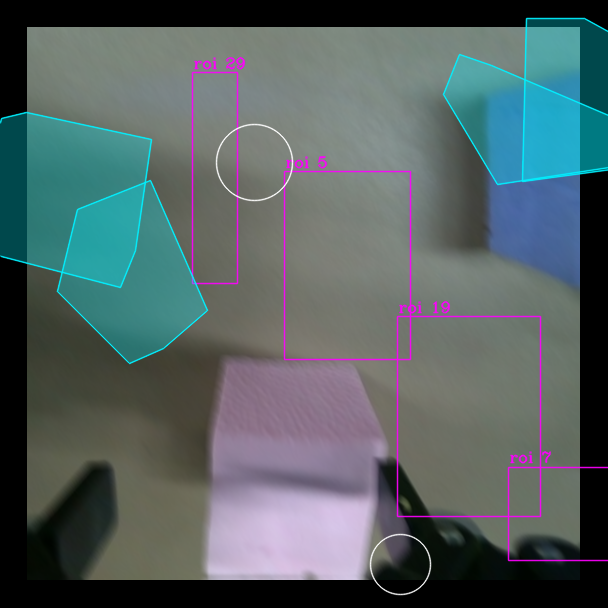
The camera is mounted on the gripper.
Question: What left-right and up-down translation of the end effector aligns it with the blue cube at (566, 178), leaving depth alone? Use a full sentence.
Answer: Before approaching the blue cube at (566, 178), the arm must first move 9.9 cm to the right and 10.1 cm up.

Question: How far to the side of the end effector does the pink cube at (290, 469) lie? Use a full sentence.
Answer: The arm's lateral step to align the jaws with the pink cube at (290, 469) is 1.6 cm to the right.

